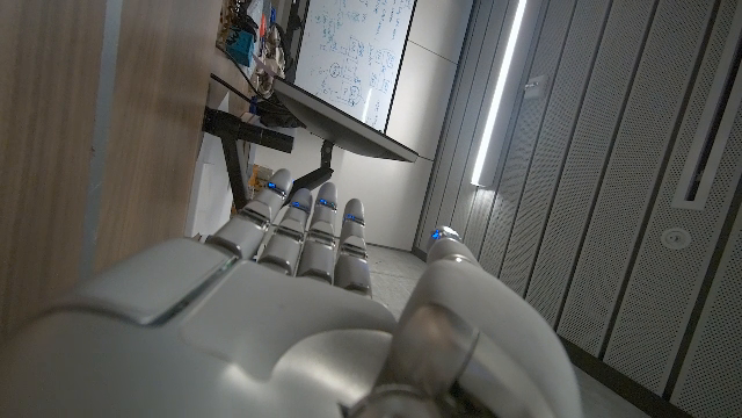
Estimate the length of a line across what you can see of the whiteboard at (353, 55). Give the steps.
Physical size ≈ 75.7 cm
Endpoints: (302, 43), (399, 66)
Apparent size = √((399 - 302)² + (66 - 43)²) = 100 px
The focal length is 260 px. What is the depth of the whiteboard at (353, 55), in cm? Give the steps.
Depth = focal length · physical size / apparent size = 260 · 75.7 / 100 = 196.8 cm
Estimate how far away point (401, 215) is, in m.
2.580
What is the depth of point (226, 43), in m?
0.613
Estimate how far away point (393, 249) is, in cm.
262.2
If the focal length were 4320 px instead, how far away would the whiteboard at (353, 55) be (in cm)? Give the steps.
Depth = focal length · physical size / apparent size = 4320 · 75.7 / 100 = 3270.2 cm
